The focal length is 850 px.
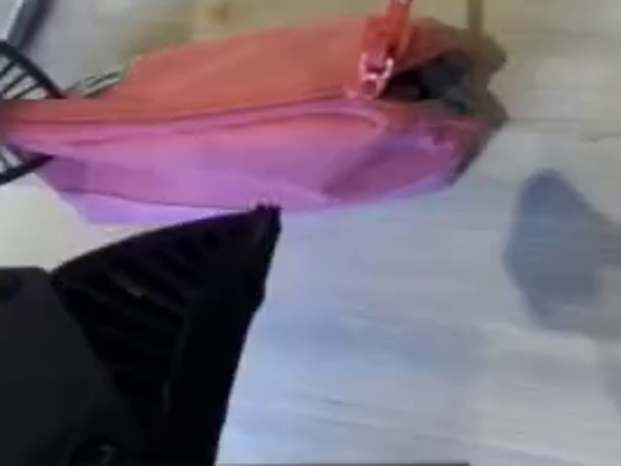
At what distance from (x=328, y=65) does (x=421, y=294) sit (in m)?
0.128

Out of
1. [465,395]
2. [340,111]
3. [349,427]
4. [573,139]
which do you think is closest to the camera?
[340,111]

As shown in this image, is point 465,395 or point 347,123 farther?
point 465,395

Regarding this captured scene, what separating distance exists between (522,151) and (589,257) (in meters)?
0.056

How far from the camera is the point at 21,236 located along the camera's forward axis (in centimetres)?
50.7

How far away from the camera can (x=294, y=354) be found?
0.435m

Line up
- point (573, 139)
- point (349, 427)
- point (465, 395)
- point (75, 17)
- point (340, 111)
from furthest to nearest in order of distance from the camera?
point (75, 17)
point (349, 427)
point (465, 395)
point (573, 139)
point (340, 111)

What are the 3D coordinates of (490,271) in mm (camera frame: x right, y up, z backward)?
(83, -18, -385)

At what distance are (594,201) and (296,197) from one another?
0.434 ft

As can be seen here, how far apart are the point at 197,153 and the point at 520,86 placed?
0.144 m

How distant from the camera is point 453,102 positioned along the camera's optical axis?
34.1 centimetres

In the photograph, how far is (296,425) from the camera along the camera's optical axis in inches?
17.24

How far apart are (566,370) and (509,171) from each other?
93 mm

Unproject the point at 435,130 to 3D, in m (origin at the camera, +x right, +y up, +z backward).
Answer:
(0.050, 0.041, -0.336)

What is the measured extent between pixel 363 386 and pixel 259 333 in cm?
6.1

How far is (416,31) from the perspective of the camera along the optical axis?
0.320m

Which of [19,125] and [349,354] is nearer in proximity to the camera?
[19,125]

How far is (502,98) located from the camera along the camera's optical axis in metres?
0.375

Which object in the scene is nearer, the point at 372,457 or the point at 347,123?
the point at 347,123

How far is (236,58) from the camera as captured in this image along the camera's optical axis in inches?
14.15

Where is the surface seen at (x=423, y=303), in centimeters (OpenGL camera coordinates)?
(5.4, -3.3, -40.1)

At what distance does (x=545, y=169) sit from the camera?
36.9cm

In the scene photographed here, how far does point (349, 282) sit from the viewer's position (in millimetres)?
418
